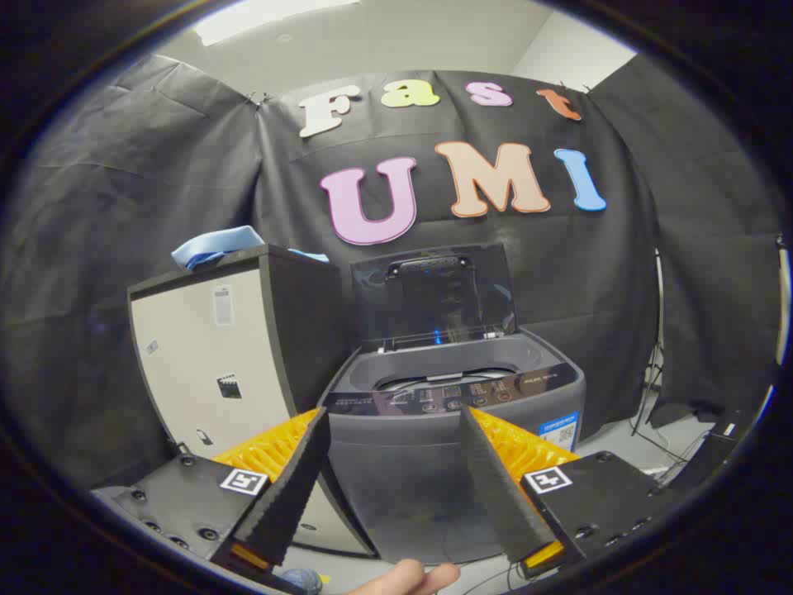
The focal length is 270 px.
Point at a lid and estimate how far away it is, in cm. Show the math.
Position in the image: (433, 294)
Endpoints: (356, 305), (511, 287)
Size in pixels = √((511 - 356)² + (305 - 287)²) = 156 px
Actual size ≈ 34.3 cm
Depth = focal length × actual size / size in pixels = 270 × 34.3 / 156 = 59.4 cm
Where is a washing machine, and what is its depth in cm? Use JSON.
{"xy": [444, 358], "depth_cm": 54.2}
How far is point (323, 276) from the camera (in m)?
0.479
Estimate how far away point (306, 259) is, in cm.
41.0
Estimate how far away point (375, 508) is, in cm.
29.6
